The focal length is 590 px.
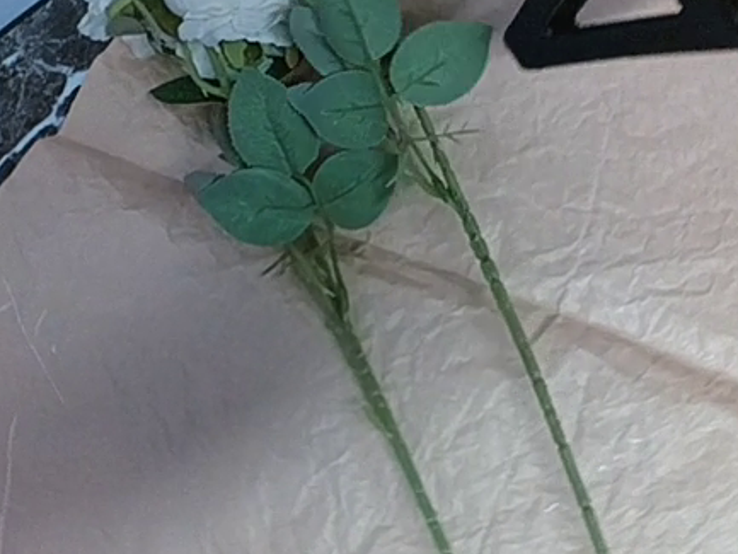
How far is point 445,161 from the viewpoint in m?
0.249

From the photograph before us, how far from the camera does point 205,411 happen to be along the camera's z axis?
9.24 inches

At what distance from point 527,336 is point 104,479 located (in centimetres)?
19.3

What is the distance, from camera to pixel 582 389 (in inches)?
8.58

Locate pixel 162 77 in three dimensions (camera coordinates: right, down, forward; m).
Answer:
(-0.109, -0.103, 0.281)

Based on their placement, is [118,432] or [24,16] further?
[24,16]

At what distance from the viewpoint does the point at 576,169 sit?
24.2 cm

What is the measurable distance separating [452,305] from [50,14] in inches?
12.03

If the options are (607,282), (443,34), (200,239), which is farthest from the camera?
(200,239)

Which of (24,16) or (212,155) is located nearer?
(212,155)

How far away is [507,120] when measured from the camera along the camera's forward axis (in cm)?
25.2

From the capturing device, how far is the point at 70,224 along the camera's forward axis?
0.265 metres

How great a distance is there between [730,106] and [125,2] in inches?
11.47

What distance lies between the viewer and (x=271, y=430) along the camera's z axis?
229 millimetres

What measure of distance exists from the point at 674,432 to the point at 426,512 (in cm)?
10.5

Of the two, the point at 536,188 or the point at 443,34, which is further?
the point at 536,188

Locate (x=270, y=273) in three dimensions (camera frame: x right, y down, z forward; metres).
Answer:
(-0.042, -0.002, 0.246)

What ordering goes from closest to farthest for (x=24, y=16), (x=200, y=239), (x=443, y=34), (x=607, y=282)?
(x=443, y=34)
(x=607, y=282)
(x=200, y=239)
(x=24, y=16)

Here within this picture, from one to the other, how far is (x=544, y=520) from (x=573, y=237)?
0.383ft

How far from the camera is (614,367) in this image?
0.218 metres

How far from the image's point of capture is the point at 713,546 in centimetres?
19.4

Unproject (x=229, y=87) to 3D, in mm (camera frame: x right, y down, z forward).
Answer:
(-63, -84, 247)

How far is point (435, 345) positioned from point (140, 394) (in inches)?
5.09
